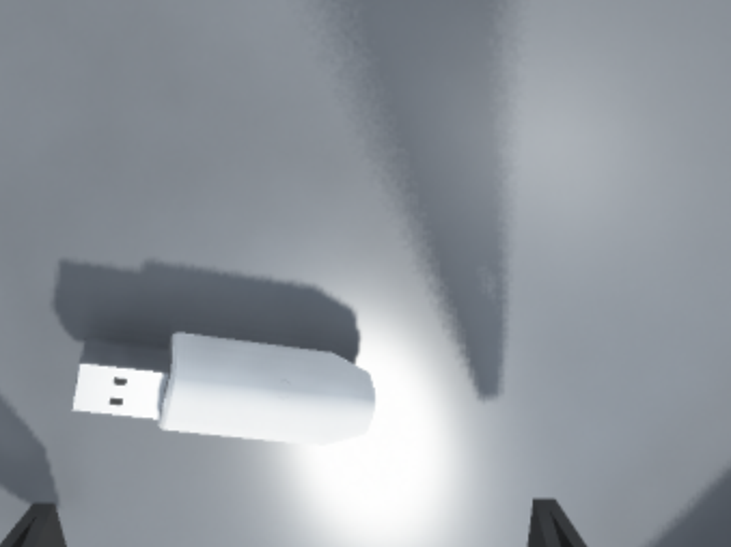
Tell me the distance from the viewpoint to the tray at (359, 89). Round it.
10 cm.
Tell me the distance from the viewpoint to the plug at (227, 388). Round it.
11 cm.
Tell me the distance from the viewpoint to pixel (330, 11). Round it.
10 cm.
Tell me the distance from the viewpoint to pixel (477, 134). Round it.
11 cm.
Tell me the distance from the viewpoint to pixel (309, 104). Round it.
10 cm.
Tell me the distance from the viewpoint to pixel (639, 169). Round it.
12 cm.
